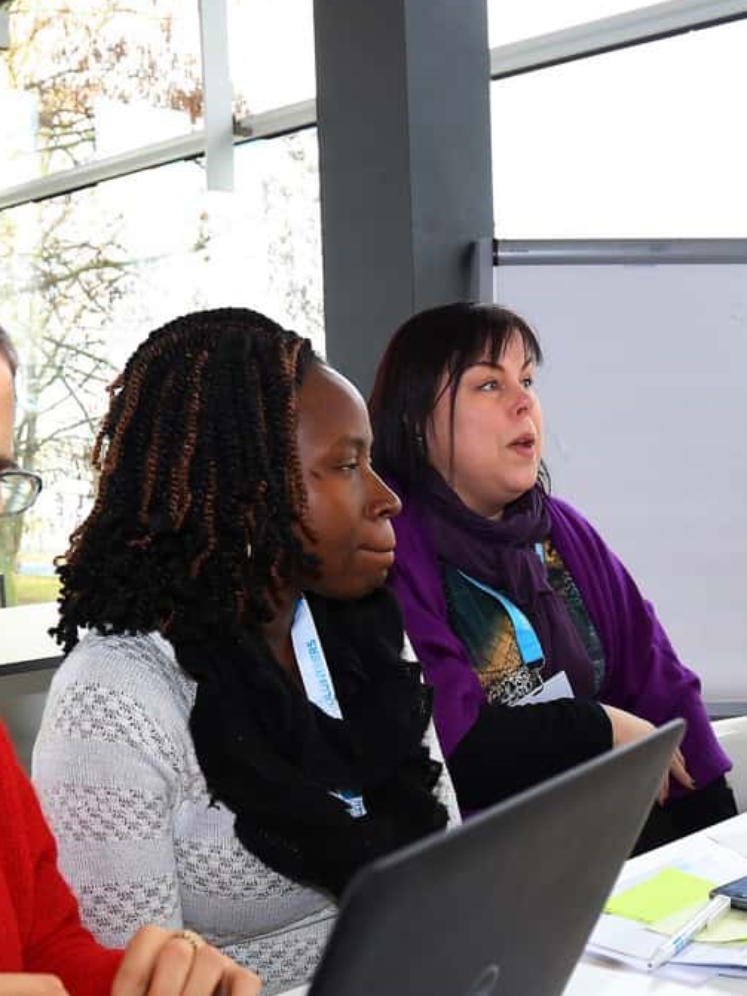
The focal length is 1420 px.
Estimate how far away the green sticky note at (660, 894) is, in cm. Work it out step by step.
Edge pixels: (608, 914), (711, 881)
Physical span ≈ 11.0 cm
Apparent span = √((711 − 608)² + (914 − 881)²) = 108 px
Depth = focal length × physical span / apparent span = 1420 × 11.0 / 108 = 144.6 cm
